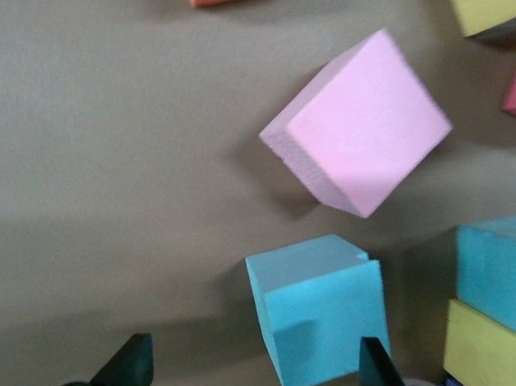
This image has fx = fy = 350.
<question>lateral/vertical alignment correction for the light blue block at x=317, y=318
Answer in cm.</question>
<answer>Right 3.0 cm, up 1.2 cm.</answer>
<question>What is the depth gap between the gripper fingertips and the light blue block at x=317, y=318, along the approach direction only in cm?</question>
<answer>About 1.4 cm.</answer>
